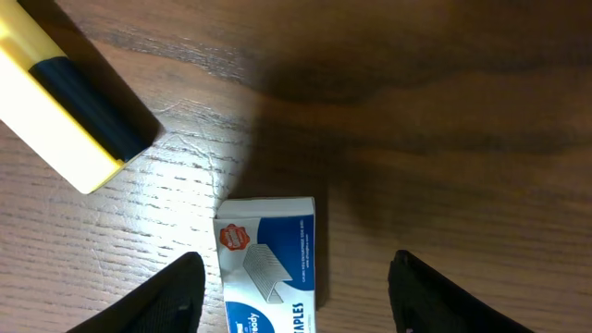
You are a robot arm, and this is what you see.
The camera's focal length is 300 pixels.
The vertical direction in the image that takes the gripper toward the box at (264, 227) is up.
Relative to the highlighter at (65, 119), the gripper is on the right.
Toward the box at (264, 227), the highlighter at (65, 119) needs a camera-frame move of 5cm to the right, 3cm down and 1cm forward.
